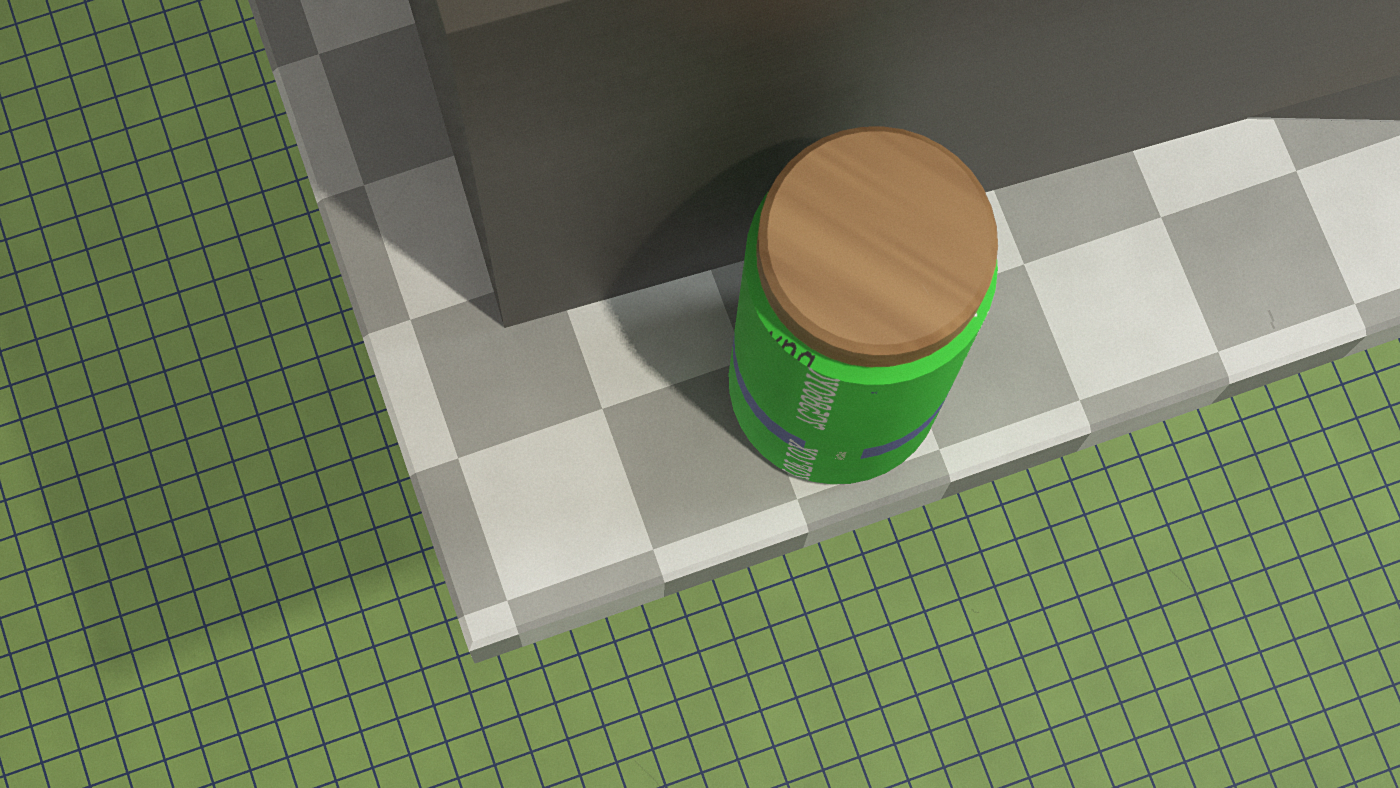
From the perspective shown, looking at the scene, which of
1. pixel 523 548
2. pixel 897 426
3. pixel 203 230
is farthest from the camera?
pixel 203 230

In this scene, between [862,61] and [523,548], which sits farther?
[523,548]

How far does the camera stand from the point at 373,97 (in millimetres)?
730

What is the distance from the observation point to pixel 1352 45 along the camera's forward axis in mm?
695

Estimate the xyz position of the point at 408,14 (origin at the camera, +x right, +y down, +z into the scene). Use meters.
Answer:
(-0.088, -0.114, 0.737)

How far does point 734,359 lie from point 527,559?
3.40 inches

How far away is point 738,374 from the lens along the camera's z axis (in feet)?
2.180

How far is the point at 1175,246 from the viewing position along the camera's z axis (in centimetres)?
72.4

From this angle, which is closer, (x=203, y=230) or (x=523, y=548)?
(x=523, y=548)

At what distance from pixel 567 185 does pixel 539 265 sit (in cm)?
5.9

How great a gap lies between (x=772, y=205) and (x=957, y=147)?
11.5 centimetres

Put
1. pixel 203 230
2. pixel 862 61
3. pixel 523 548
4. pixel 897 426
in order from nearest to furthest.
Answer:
pixel 862 61 → pixel 897 426 → pixel 523 548 → pixel 203 230

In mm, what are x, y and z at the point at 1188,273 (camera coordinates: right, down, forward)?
(144, -36, 722)

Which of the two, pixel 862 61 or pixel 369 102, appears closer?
pixel 862 61

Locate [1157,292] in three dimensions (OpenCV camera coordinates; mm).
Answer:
(135, -30, 721)

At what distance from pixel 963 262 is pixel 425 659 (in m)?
1.104

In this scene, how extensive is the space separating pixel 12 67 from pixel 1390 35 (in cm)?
124.3

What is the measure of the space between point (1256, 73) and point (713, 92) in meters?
0.194

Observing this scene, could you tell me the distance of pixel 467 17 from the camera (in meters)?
0.501

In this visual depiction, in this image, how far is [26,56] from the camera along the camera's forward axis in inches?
68.11

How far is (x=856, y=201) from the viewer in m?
0.578

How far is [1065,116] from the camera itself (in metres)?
0.679

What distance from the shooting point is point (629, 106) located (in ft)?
1.873
